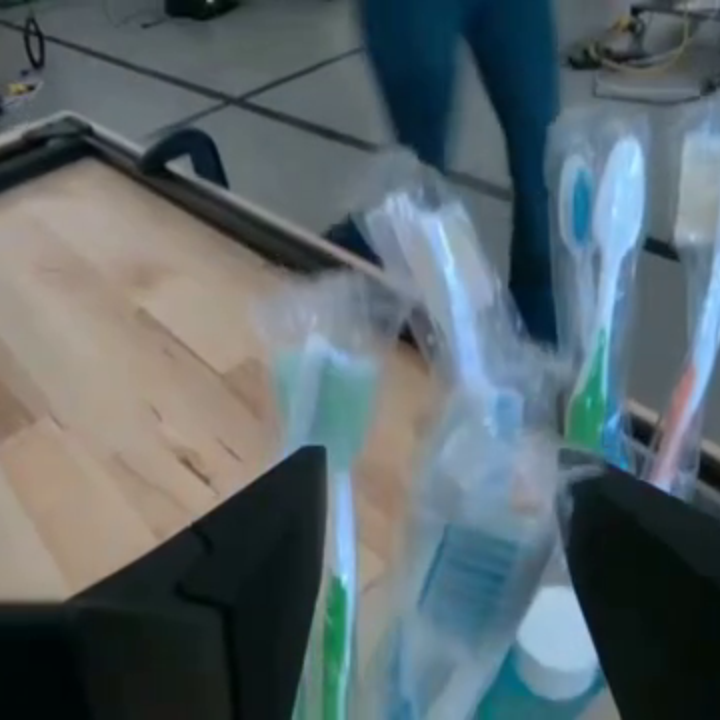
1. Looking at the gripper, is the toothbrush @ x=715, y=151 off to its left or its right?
Easy: right.
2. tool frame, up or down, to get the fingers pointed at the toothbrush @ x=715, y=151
The gripper should go up.
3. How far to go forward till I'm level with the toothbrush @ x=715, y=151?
Approx. 0.086 m.
